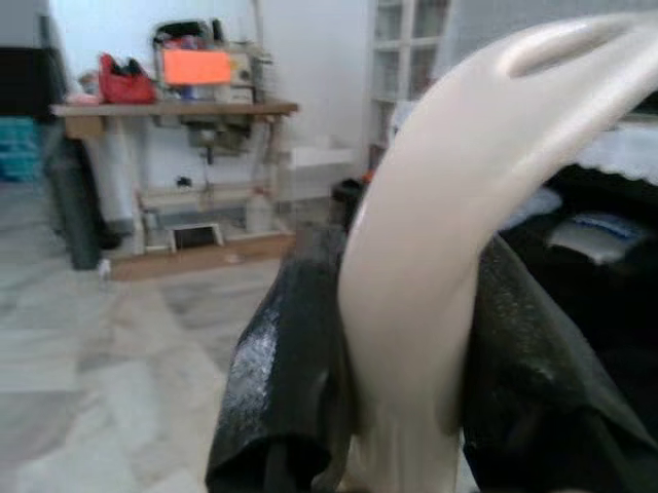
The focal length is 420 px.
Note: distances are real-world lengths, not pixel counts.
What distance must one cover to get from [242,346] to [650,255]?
112.0 cm

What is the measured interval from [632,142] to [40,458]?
1.51 m

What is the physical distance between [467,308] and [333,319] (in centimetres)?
1.9

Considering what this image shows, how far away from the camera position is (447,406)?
0.216 feet

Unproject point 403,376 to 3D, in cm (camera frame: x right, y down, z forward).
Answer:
(1.1, 2.0, 6.2)

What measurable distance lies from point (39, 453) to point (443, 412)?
121.5 centimetres

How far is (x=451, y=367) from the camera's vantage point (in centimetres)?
6.2

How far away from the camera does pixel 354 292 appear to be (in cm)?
6.1

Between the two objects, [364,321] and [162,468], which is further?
[162,468]

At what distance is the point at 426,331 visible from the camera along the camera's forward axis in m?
0.06

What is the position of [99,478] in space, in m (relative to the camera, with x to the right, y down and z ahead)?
(-0.505, 0.521, 0.910)

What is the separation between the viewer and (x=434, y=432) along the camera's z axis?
0.07 meters

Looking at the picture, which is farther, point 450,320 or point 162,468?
point 162,468

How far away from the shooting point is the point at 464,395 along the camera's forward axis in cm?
6.3

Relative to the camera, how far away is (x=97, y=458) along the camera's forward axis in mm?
948

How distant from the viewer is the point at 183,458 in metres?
0.95

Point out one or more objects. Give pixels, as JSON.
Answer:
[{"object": "dustpan handle", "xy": [463, 196]}]
